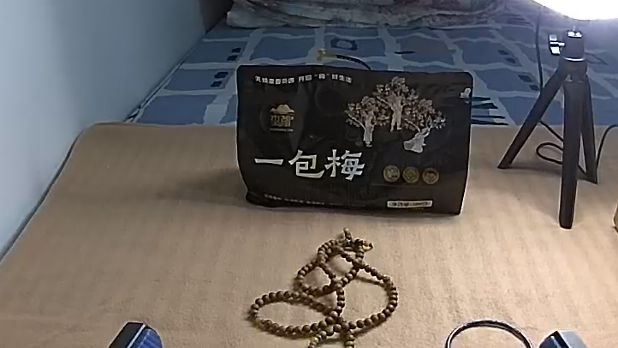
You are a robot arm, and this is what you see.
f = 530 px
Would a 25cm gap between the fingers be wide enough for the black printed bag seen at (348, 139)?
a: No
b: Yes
b

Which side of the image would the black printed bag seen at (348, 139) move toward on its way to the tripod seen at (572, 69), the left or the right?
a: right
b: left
a

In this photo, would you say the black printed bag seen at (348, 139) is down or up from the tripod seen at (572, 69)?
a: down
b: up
a

